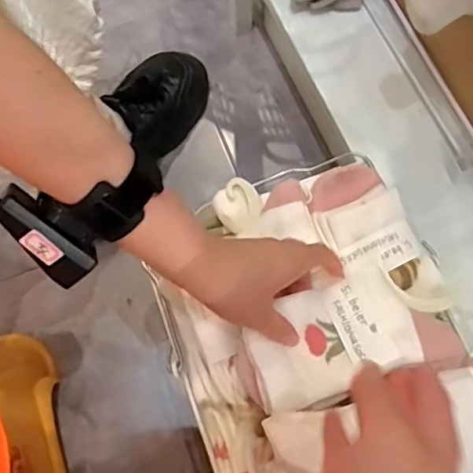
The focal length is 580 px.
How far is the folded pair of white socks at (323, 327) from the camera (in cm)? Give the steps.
Endpoints: (257, 382), (410, 312)
True span ~ 12.6 cm
Span in the image = sqrt((410 - 257)**2 + (382 - 312)**2) = 168 px
Distance = focal length * true span / span in the image = 580 * 12.6 / 168 = 43.5 cm
